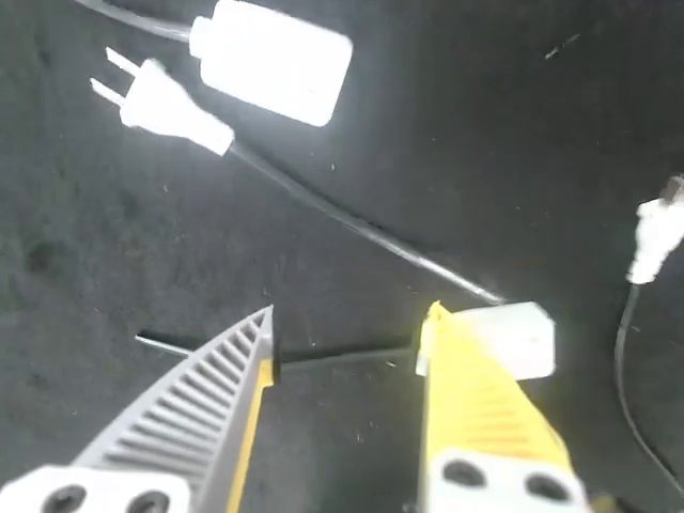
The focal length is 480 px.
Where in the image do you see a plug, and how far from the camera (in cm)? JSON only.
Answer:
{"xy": [160, 100], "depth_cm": 17.5}

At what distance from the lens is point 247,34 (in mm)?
163

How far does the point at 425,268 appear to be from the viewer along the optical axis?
0.699ft

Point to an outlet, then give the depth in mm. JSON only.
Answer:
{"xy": [278, 60], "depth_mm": 164}

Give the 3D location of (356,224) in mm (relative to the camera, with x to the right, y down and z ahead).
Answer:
(11, -10, 204)

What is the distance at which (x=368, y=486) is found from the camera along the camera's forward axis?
9.86 inches

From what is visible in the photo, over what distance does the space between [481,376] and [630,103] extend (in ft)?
0.519

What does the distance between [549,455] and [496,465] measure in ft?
0.033

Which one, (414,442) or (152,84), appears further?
(414,442)

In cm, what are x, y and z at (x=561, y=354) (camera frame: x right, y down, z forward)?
(11.0, 5.0, 23.0)

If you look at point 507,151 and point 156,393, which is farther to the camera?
point 507,151

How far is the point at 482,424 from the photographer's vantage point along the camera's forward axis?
0.082 meters

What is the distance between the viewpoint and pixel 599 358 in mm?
232

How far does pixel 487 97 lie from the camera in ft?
0.627

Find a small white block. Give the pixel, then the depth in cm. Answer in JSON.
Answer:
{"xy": [527, 339], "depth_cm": 20.9}

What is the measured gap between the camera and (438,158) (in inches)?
7.78

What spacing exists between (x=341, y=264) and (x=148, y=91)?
10.1 centimetres

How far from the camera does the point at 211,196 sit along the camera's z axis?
19.9 cm
